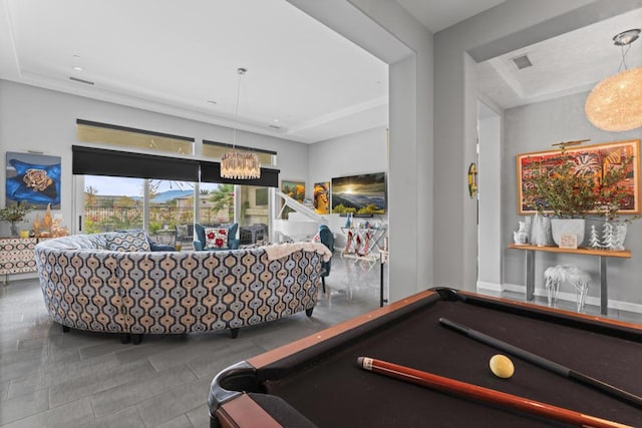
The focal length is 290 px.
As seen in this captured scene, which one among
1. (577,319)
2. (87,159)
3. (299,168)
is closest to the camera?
(577,319)

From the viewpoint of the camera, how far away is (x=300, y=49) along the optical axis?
12.4ft

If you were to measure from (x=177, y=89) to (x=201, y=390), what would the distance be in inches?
195

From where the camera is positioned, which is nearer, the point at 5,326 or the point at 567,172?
the point at 5,326

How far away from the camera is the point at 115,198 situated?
572cm

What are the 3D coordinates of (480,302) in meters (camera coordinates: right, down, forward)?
(0.83, 0.46, 1.48)

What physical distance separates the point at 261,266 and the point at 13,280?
15.8 ft

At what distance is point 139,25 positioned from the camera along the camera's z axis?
3.29 metres

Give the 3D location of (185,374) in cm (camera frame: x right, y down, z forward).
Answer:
(-101, 119, 212)

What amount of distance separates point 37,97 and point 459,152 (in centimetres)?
658

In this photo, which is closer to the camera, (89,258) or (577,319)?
(577,319)

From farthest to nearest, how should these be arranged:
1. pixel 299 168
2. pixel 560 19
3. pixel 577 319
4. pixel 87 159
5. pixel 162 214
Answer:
1. pixel 299 168
2. pixel 162 214
3. pixel 87 159
4. pixel 560 19
5. pixel 577 319

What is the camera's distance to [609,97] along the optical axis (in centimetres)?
263

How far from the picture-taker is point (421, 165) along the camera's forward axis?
2.62 m

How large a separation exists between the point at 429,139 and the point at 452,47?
87 cm

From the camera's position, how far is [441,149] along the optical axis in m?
2.72

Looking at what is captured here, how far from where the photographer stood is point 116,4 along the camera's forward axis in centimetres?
295

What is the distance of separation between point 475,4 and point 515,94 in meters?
2.11

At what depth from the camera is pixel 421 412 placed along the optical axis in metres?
0.69

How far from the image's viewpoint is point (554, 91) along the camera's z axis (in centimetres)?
395

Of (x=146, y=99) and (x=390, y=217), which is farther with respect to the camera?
(x=146, y=99)

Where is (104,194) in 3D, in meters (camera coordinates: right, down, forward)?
(-4.22, -0.37, 5.57)

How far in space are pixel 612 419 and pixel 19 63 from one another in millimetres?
6720
